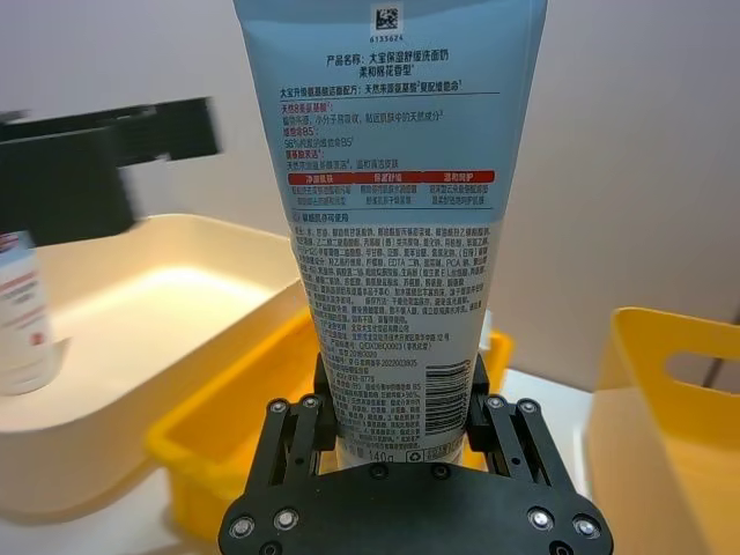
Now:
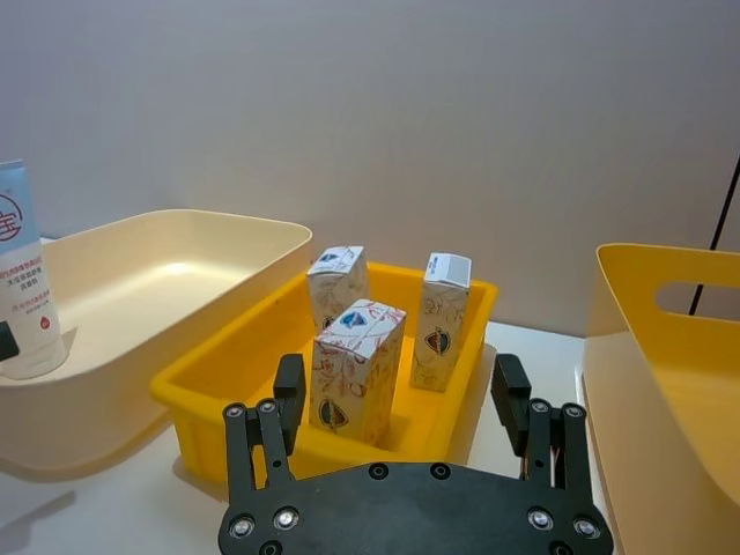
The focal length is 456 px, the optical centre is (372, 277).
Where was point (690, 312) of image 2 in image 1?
[705, 384]
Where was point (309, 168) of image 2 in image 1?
hidden
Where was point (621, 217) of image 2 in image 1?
[642, 278]
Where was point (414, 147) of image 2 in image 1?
hidden
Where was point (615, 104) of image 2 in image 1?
[649, 163]
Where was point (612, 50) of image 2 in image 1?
[652, 108]
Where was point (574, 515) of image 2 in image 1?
on the gripper
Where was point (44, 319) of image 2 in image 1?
[36, 335]
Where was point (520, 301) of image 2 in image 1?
[528, 347]
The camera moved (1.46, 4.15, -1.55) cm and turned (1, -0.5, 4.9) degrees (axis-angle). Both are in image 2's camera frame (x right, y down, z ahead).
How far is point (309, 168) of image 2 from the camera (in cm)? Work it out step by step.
Match in image 1: hidden, so can't triangulate
Estimated depth ≈ 51.6 cm
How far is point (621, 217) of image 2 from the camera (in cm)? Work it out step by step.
Match in image 1: (642, 278)
Lens distortion: small
Without the rotation = (642, 278) rotated by (-1, 0.5, -4.9) degrees = (647, 263)
Disparity in y = 263 - 217 = 46 px
Pixels from centre = 263 - 277 = -14 px
Depth = (focal length * move down - pixels from centre * move ahead) / disparity = (456 * 4.15 - (-14) * (-1.55)) / 46 = (1892.4 - 21.7) / 46 = 1870.7 / 46 = 40.7 cm
